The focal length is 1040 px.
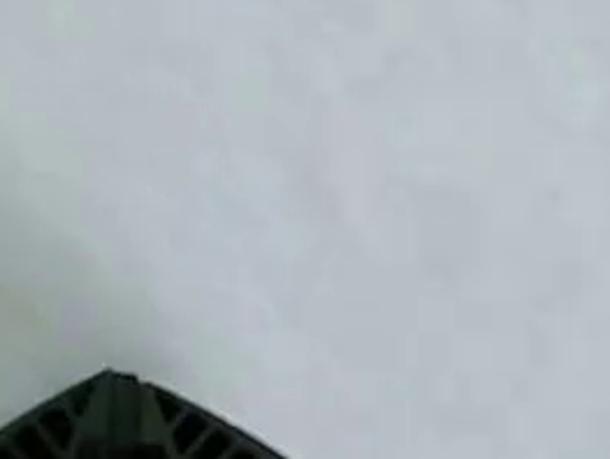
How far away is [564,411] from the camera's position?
12.3cm

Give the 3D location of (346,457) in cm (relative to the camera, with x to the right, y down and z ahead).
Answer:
(0.5, 2.7, 12.4)

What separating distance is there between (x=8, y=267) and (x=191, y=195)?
24 millimetres

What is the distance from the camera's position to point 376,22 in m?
0.12

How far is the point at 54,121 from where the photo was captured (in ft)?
0.39

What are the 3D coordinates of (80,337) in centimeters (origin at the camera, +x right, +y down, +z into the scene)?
(-2.7, 1.3, 12.2)

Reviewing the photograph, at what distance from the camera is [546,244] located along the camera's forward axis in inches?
4.72

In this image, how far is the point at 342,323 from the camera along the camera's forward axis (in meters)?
0.12

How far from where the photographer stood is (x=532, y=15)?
116 mm

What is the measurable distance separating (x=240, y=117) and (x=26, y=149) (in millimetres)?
25

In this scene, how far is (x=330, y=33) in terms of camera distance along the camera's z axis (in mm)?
116

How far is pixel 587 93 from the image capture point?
0.385 ft

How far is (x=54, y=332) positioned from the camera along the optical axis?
12.2 cm

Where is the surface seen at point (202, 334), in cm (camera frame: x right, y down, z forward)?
(-1.2, 1.2, 12.2)

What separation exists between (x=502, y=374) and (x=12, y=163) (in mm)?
61
